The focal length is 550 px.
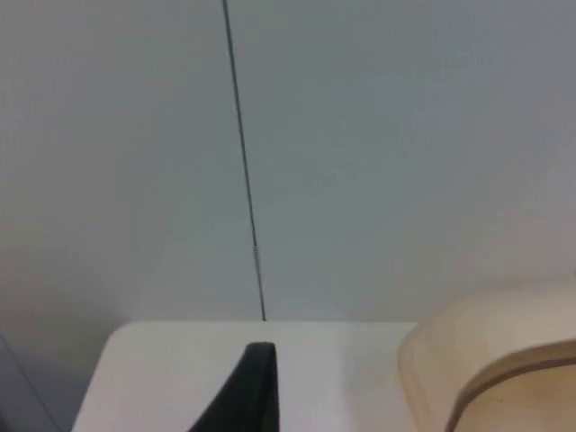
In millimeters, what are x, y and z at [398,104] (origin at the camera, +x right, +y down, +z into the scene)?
(106, -120, 549)

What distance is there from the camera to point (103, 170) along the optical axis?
0.613m

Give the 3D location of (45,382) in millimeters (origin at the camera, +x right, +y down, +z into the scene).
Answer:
(-391, 249, 886)

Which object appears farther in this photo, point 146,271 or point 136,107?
point 146,271

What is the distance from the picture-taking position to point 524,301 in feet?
1.554

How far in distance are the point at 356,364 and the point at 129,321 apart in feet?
1.061

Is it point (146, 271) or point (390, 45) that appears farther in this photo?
point (146, 271)

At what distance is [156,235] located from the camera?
0.674 meters

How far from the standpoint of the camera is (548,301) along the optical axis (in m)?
0.470

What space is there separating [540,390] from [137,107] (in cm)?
54.0

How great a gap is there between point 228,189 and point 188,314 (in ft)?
0.760

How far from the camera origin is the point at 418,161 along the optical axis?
1.944 feet

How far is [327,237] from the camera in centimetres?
66.7

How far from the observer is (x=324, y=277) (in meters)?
0.712

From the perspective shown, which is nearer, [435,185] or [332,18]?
[332,18]

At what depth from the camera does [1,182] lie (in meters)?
0.630

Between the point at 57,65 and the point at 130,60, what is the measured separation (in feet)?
0.238

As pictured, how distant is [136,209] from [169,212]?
3.8cm

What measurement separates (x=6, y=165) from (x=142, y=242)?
171mm

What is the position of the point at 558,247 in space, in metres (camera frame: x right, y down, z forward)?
(0.320, 0.027, 0.668)

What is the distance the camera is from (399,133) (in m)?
0.570
